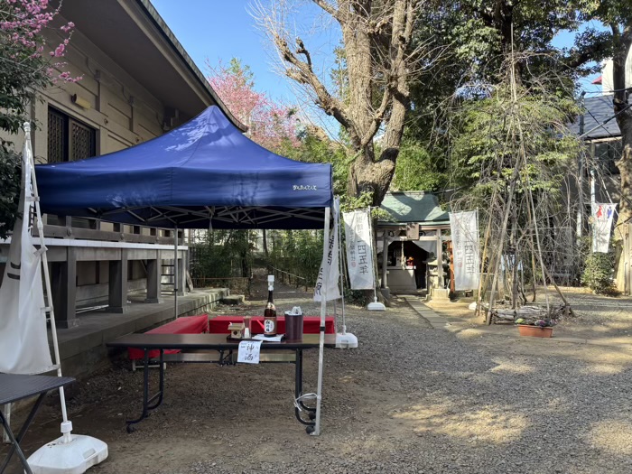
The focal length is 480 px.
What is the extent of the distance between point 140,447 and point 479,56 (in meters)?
14.8

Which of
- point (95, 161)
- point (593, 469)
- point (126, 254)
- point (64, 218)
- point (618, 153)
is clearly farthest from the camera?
point (618, 153)

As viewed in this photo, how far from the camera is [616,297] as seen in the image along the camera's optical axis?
15234 millimetres

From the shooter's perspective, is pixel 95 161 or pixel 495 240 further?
pixel 495 240

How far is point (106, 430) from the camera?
3959mm

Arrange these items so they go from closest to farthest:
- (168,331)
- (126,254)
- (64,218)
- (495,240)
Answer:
(168,331) < (64,218) < (126,254) < (495,240)

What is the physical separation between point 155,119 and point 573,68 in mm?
13548

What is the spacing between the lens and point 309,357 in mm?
6527

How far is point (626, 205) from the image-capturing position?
16.1 meters

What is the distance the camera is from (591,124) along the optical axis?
838 inches

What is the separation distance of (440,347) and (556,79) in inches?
437

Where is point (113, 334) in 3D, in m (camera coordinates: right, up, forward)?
(-2.50, -1.20, 5.95)

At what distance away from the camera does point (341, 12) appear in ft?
41.0

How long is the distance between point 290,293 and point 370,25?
322 inches

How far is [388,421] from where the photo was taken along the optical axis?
13.9 ft

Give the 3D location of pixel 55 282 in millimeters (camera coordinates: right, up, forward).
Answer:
(-3245, -562, 6008)

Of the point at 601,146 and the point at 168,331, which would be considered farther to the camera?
the point at 601,146

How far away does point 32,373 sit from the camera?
10.5ft

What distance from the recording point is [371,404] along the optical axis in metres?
4.70

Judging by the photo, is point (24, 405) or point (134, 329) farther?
point (134, 329)

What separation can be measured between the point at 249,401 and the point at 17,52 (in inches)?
139

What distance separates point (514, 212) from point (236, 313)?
618cm

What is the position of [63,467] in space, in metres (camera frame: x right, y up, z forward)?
(-1.56, -1.42, 2.98)
